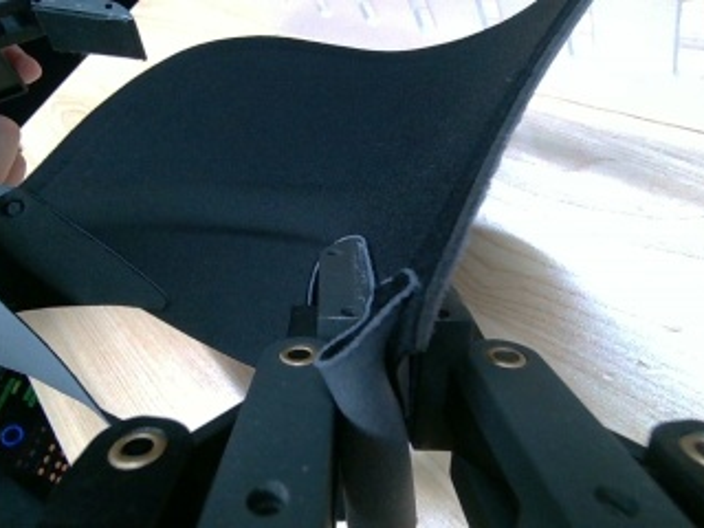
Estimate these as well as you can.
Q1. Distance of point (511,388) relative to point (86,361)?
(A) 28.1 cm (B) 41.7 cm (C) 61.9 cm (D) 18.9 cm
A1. (A) 28.1 cm

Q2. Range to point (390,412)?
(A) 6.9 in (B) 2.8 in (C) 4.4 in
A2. (B) 2.8 in

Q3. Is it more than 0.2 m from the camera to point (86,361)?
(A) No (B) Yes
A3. (B) Yes

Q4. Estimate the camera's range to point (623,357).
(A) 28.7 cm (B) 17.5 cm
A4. (B) 17.5 cm

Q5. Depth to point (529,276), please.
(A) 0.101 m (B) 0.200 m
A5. (B) 0.200 m

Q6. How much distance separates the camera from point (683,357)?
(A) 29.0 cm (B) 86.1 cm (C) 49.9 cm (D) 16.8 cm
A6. (D) 16.8 cm

